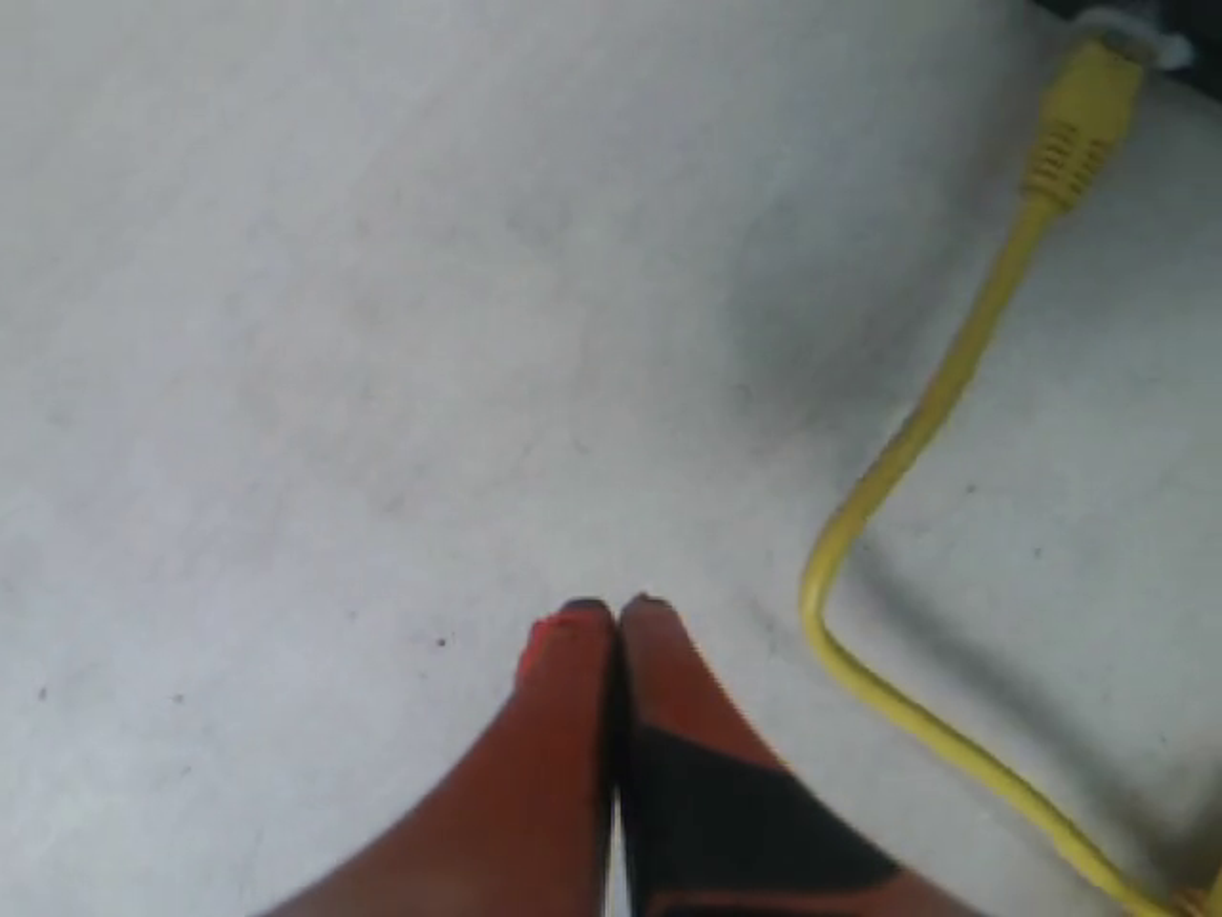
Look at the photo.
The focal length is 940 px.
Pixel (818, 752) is 0.0 centimeters above the work surface.
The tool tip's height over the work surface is 4.9 centimeters.
